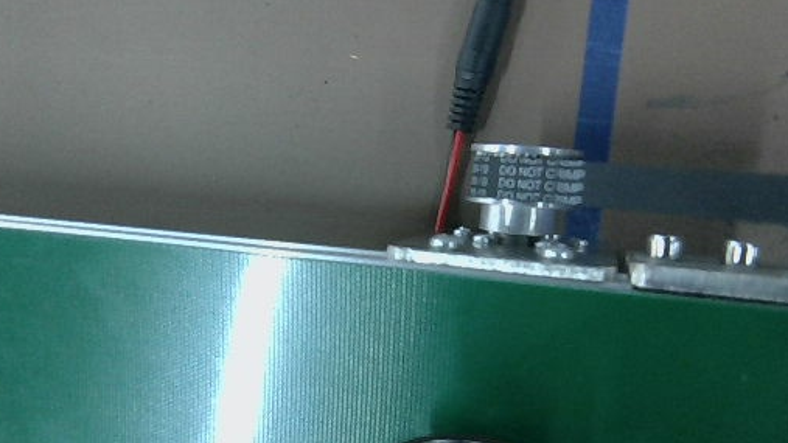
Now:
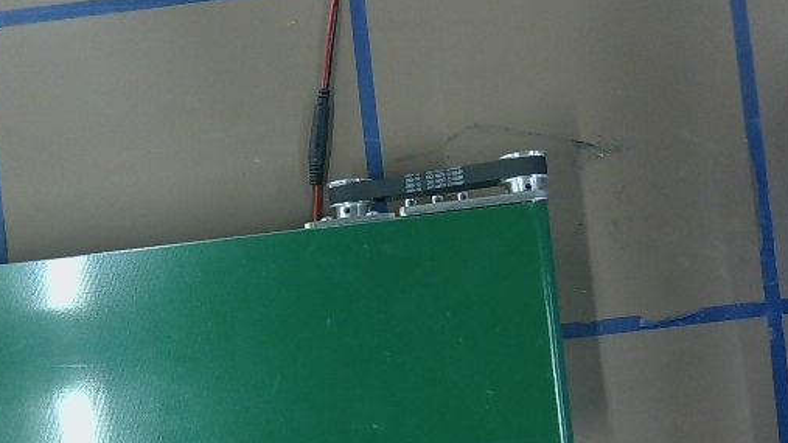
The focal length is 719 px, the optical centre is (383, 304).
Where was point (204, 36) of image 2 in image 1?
out of view
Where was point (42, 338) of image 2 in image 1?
out of view
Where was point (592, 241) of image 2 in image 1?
out of view
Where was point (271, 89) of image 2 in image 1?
out of view
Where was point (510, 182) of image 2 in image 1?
out of view
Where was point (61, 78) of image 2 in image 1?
out of view
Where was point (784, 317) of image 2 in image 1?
out of view
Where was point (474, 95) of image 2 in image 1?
out of view
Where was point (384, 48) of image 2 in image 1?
out of view
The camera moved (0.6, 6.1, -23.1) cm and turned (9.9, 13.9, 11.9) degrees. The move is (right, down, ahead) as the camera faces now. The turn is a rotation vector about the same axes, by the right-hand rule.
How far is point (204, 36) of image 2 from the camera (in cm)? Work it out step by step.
In image 1: out of view, so can't triangulate
Estimated depth ≈ 44.8 cm
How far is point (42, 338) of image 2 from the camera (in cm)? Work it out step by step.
In image 1: out of view, so can't triangulate
Estimated depth ≈ 38.4 cm
